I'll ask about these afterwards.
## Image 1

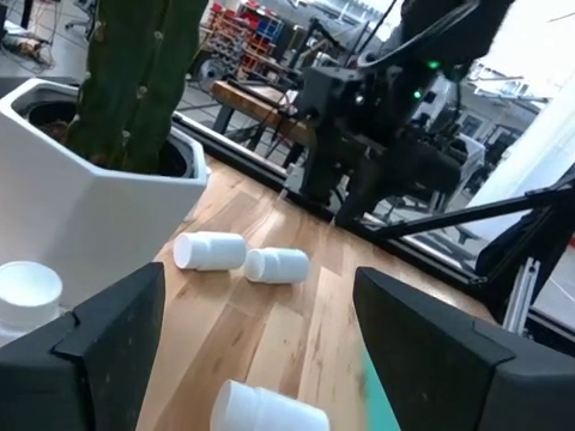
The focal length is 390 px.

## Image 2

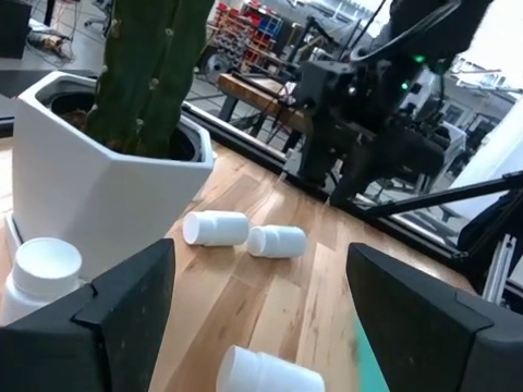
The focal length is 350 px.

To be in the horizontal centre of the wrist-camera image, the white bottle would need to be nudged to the right.
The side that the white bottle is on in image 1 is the left.
